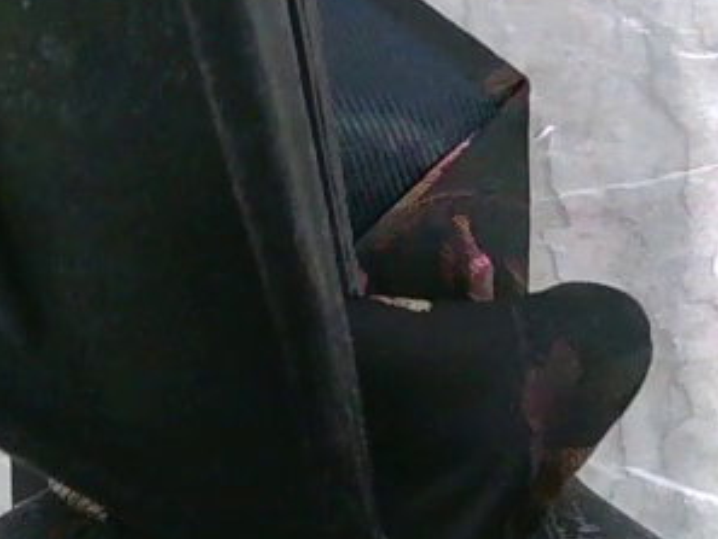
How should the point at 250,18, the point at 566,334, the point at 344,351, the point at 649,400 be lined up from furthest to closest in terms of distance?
1. the point at 649,400
2. the point at 566,334
3. the point at 344,351
4. the point at 250,18

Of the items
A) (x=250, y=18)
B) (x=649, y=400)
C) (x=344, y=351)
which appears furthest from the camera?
(x=649, y=400)

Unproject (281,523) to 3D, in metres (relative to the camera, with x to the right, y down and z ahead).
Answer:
(-0.007, 0.023, 0.094)

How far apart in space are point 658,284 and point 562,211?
0.018 m

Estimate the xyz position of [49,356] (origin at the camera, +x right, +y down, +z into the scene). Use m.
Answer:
(-0.023, 0.006, 0.078)

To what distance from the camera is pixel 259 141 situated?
6.6cm

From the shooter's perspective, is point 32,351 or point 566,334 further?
point 566,334

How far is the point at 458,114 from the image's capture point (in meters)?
0.152

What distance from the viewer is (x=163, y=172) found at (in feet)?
0.221

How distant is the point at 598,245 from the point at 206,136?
0.103 m

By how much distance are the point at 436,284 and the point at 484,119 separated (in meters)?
0.025

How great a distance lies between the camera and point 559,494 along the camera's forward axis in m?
0.106

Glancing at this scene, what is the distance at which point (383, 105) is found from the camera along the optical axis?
0.496ft

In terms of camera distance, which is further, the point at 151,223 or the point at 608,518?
the point at 608,518

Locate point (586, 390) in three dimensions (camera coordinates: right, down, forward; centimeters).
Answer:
(2.7, 1.4, 12.1)

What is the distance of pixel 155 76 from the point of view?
63 millimetres

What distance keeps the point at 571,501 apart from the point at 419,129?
0.065m

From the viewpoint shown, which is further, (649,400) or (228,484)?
(649,400)

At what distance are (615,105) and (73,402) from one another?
0.355 ft

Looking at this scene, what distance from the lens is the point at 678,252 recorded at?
157 millimetres

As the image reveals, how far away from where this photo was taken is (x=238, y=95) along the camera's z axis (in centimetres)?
6.4

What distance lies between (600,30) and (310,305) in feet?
0.343

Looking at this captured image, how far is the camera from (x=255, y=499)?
90mm
